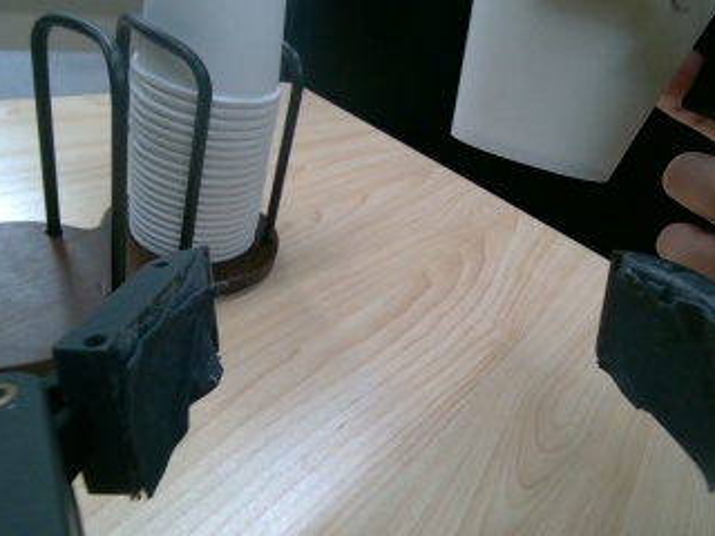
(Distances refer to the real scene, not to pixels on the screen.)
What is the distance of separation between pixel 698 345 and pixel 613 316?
0.79 inches

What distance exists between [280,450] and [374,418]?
5.1cm

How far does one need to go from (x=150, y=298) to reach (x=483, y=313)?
29.1cm

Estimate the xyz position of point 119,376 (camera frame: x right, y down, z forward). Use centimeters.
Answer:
(-3.3, 1.5, 6.7)

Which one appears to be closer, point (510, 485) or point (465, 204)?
point (510, 485)

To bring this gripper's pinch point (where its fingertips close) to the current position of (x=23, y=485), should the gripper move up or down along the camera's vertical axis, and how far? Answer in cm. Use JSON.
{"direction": "down", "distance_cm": 2.0}

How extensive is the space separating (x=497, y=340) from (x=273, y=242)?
0.161 meters

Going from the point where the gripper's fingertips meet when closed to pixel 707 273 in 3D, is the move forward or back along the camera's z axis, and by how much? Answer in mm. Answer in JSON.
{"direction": "forward", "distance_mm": 37}

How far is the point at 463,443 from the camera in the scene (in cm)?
24.6

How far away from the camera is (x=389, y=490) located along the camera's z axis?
8.45 inches

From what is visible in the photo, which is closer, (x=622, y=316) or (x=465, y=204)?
(x=622, y=316)

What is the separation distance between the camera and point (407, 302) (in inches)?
12.93

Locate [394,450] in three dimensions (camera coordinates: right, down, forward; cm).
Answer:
(1.8, 8.7, 23.2)

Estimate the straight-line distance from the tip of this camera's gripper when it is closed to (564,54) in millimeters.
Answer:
72

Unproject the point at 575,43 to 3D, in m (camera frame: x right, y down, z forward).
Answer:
(0.055, -0.056, 0.121)

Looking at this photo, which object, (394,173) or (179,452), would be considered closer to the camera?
(179,452)

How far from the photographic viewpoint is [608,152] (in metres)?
0.140

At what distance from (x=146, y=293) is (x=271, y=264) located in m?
0.230

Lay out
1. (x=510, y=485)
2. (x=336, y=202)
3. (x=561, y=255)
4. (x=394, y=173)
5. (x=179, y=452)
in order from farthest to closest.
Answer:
(x=394, y=173)
(x=561, y=255)
(x=336, y=202)
(x=510, y=485)
(x=179, y=452)

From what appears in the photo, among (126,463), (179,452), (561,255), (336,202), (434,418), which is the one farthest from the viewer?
(561,255)

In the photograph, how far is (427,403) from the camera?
0.261m

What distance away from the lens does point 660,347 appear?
0.083 meters

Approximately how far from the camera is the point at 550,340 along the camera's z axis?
1.107ft

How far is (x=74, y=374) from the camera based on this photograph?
0.214 ft

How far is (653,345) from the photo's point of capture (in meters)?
0.085

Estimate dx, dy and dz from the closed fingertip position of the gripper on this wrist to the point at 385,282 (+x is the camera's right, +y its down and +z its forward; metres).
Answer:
(0.009, 0.008, 0.227)

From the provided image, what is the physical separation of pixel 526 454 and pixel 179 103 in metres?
0.246
